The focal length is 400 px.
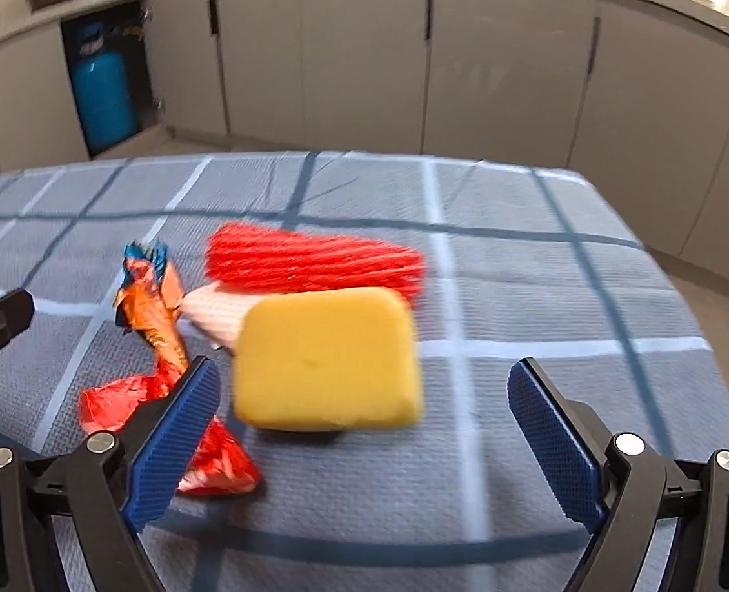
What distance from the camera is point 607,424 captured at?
0.542 ft

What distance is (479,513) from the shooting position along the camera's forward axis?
14.2 cm

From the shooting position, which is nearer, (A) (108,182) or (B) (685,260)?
(A) (108,182)

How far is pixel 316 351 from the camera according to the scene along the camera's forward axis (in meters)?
0.145

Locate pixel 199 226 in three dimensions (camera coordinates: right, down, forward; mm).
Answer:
(-121, -49, 270)

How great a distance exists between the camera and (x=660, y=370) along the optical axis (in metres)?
0.183

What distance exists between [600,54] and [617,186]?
360 mm

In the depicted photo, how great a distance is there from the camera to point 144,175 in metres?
0.335

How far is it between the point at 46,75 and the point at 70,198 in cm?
128.9

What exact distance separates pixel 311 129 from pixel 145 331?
48.16 inches

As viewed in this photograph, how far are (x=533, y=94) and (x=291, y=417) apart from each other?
3.320ft

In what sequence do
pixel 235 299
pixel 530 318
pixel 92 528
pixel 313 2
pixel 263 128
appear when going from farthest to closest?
pixel 263 128 > pixel 313 2 > pixel 530 318 > pixel 235 299 > pixel 92 528

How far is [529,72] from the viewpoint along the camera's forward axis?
821mm

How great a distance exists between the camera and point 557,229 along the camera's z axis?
0.913 ft

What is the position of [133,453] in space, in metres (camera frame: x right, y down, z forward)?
(-0.048, 0.035, 0.070)

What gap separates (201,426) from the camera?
3.93 inches

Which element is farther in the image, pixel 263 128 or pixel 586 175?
pixel 263 128
